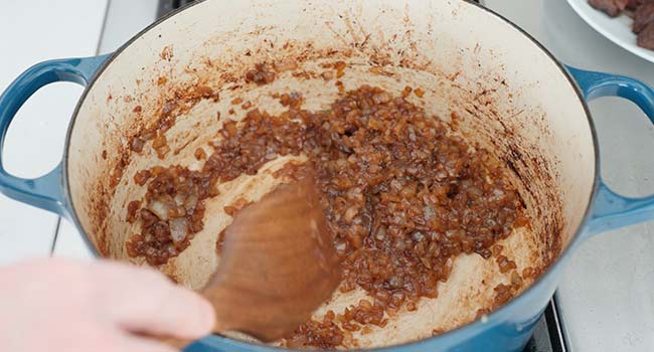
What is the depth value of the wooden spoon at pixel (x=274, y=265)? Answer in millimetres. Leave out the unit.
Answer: 456
